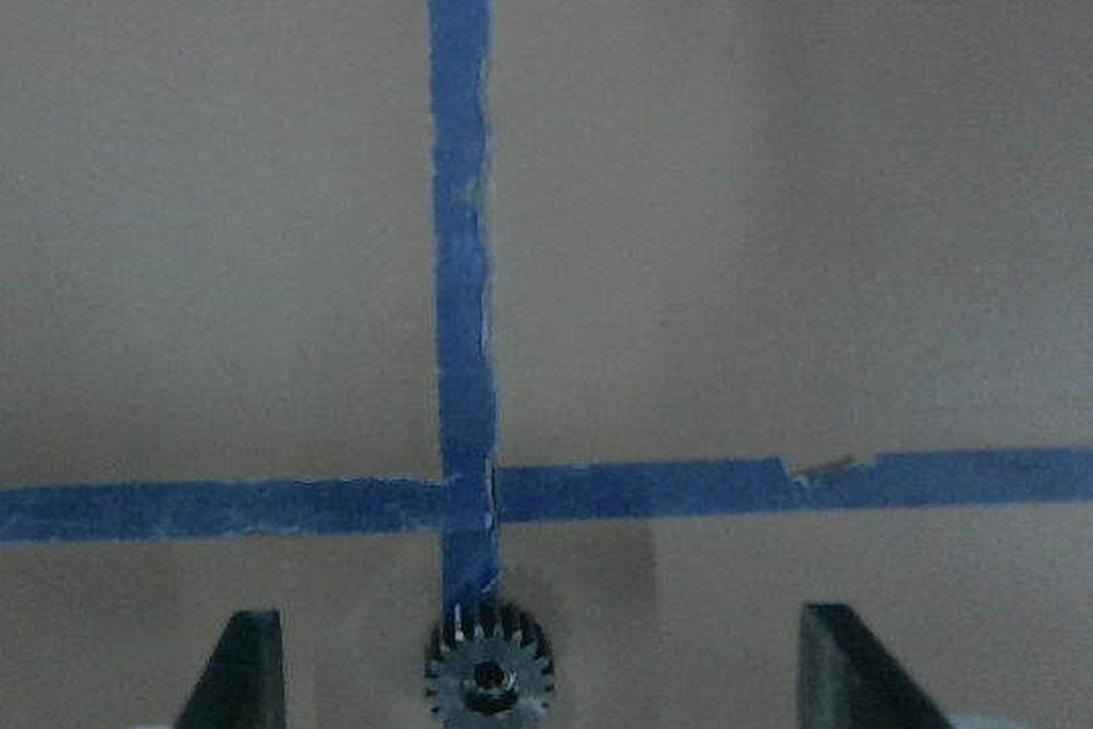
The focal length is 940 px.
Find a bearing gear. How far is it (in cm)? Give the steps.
Location: (490, 681)
Edge pixels: (427, 675), (553, 675)
Span in pixels = 553 - 427 = 126 px
Real span: about 2.2 cm
Distance from the camera = focal length * real span / span in pixels = 940 * 2.2 / 126 = 16.4 cm
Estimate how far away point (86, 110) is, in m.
0.155
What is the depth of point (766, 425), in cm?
16.4
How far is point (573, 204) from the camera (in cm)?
15.9
